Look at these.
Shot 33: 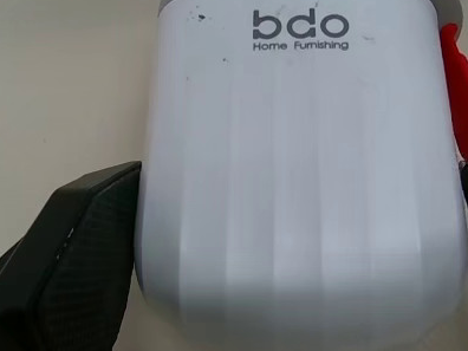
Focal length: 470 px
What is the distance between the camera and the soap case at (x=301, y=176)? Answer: About 0.077 meters.
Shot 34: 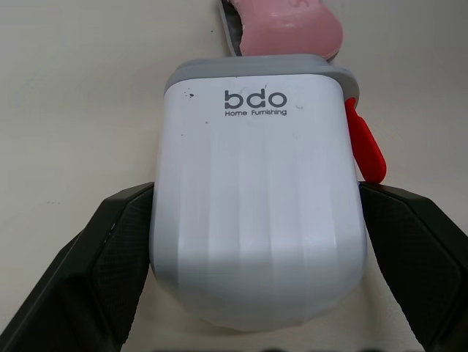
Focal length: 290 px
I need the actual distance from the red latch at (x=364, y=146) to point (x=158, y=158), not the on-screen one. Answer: That's roughly 0.068 meters.
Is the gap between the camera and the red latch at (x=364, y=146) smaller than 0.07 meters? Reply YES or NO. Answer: NO.
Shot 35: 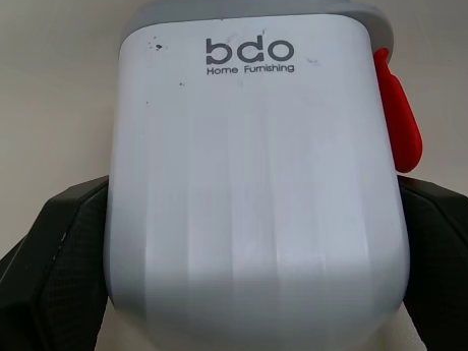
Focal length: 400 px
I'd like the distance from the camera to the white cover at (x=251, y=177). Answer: 0.073 meters, roughly.
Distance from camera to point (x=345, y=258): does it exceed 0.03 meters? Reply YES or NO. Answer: YES.
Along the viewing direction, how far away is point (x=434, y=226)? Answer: About 0.076 meters from the camera.
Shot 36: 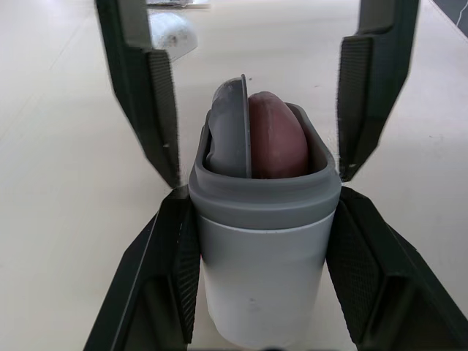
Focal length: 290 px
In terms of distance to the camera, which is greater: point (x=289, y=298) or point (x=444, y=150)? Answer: Point (x=444, y=150) is further.
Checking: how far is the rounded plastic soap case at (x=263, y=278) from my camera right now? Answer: It's roughly 0.079 meters from the lens.
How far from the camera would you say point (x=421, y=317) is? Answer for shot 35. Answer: Approximately 0.081 meters.
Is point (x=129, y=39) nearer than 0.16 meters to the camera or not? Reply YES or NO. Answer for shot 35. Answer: YES.
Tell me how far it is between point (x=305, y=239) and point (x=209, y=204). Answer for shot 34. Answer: I'd say 0.026 meters.
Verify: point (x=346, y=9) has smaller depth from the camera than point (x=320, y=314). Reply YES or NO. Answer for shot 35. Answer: NO.
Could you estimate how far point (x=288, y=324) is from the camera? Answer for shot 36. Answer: Estimated at 0.092 meters.
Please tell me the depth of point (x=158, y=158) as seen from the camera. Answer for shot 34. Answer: 0.090 meters from the camera.
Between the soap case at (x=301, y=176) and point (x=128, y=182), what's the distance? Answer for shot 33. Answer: roughly 0.033 meters
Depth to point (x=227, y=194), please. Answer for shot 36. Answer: Roughly 0.070 meters.
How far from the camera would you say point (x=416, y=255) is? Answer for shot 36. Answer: I'd estimate 0.062 meters.
